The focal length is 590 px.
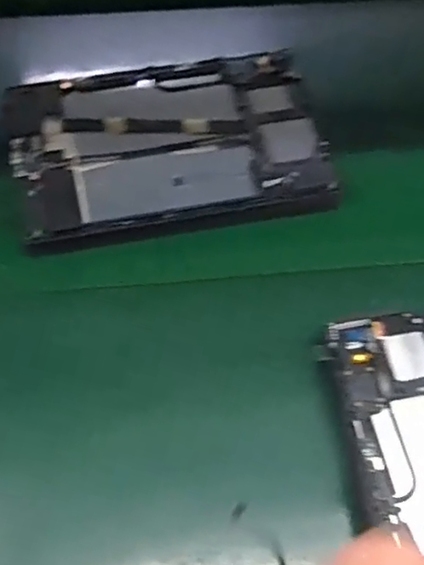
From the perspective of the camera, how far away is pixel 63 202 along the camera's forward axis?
17.34 inches

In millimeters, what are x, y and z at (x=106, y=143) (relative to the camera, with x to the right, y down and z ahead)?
(-81, -105, 472)

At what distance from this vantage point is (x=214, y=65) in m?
0.523

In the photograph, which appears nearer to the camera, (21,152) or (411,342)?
(411,342)

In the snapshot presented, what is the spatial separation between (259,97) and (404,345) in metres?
0.239

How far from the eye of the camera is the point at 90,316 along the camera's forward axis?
43.1 cm

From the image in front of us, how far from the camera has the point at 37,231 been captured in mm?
430

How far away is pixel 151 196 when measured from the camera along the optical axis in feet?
1.480

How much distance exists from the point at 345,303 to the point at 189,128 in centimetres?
18.3

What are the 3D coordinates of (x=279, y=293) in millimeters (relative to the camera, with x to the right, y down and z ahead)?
(52, 10, 454)

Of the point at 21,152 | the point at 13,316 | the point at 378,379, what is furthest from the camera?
the point at 21,152

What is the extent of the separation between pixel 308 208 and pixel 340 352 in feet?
0.432

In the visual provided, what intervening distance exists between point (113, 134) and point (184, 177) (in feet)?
0.218

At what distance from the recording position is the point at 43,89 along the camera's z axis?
491 millimetres

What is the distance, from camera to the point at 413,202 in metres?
0.484

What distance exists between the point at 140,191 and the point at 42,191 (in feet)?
0.239

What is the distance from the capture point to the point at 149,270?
0.449m

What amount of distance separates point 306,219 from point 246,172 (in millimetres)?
59

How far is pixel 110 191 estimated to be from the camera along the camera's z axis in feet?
1.470

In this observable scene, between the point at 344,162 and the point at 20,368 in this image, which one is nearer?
the point at 20,368

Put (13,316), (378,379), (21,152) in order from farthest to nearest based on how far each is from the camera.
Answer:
1. (21,152)
2. (13,316)
3. (378,379)

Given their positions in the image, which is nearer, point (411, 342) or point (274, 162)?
point (411, 342)

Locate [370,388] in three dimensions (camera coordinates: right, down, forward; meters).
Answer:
(0.102, 0.069, 0.374)
